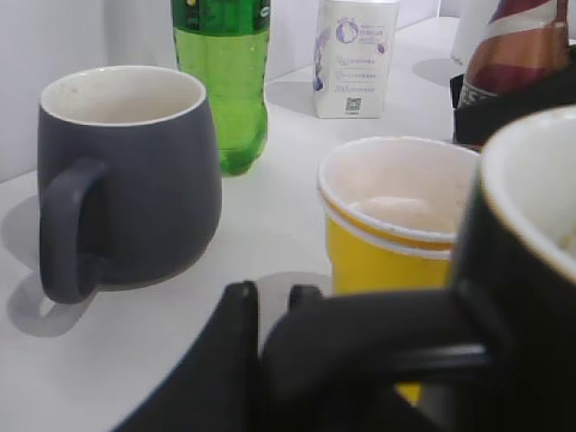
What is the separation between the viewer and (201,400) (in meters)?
0.078

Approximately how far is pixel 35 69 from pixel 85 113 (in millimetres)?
93

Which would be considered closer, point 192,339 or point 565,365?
point 565,365

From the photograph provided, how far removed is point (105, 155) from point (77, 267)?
48 millimetres

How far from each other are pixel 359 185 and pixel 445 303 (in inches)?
6.76

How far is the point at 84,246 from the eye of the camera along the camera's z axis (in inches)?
9.93

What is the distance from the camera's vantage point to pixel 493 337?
0.071m

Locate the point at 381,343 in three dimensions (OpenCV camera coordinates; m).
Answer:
(0.011, 0.015, 0.071)

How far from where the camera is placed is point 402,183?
25.3cm

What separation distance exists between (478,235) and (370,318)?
0.018m

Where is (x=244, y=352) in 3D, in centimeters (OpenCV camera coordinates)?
(-0.7, 2.0, 9.1)

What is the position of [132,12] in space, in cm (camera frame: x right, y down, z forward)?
(-10.9, -14.3, 40.1)

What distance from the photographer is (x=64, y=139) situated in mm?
252

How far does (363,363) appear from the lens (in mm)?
71

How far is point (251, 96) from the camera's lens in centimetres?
36.6

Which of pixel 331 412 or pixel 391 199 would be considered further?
pixel 391 199

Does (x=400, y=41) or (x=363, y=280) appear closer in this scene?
(x=363, y=280)

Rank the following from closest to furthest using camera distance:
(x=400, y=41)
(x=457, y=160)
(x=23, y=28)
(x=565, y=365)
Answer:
1. (x=565, y=365)
2. (x=457, y=160)
3. (x=23, y=28)
4. (x=400, y=41)

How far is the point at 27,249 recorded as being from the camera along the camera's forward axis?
307 mm

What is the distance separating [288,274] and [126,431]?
0.228 metres

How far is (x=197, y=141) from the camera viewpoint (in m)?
0.271

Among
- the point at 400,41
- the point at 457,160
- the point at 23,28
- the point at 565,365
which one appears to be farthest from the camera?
the point at 400,41

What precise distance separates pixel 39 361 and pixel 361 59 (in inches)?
12.35
